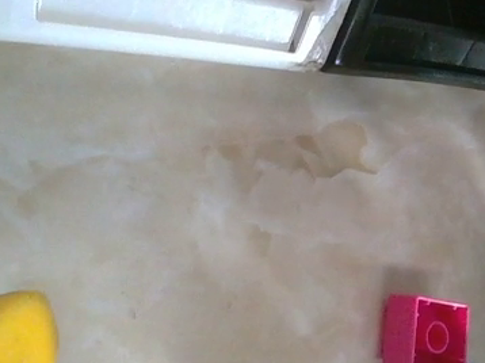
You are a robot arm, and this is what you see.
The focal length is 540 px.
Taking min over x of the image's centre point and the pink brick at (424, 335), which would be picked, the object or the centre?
The centre

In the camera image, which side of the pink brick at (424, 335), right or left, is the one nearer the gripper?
Left

